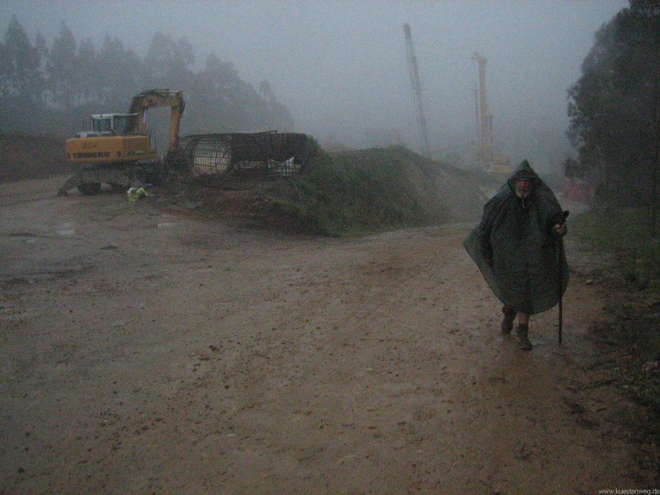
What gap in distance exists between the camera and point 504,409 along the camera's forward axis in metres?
4.32

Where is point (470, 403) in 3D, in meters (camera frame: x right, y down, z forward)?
(1.11, 1.23, 4.46)

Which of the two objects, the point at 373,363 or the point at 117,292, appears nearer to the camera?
the point at 373,363

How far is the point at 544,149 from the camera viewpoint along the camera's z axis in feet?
213

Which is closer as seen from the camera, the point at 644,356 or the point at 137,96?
the point at 644,356

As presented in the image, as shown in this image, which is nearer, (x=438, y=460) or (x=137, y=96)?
(x=438, y=460)

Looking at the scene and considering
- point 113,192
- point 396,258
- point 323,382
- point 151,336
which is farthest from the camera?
point 113,192

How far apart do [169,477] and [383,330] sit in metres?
3.19

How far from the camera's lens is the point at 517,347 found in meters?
5.49

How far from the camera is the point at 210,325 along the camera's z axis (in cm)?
671

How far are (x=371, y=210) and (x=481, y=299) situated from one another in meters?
11.4

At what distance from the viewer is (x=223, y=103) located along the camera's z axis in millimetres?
62344

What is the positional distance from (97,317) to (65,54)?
6472 cm

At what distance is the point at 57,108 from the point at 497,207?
229 feet

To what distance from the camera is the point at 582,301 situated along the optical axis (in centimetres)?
696

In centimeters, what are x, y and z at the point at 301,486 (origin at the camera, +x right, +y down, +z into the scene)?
(-17, 149, 352)

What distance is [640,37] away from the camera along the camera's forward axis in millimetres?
17828

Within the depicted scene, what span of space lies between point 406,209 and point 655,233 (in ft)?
29.3

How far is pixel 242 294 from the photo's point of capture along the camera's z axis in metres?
8.12

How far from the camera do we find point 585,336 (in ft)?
18.8

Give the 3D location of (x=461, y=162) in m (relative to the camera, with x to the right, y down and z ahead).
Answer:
(11.44, -7.41, 48.97)

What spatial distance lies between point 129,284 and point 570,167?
20659mm

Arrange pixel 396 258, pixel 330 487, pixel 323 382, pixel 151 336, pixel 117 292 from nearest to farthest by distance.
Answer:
pixel 330 487 < pixel 323 382 < pixel 151 336 < pixel 117 292 < pixel 396 258
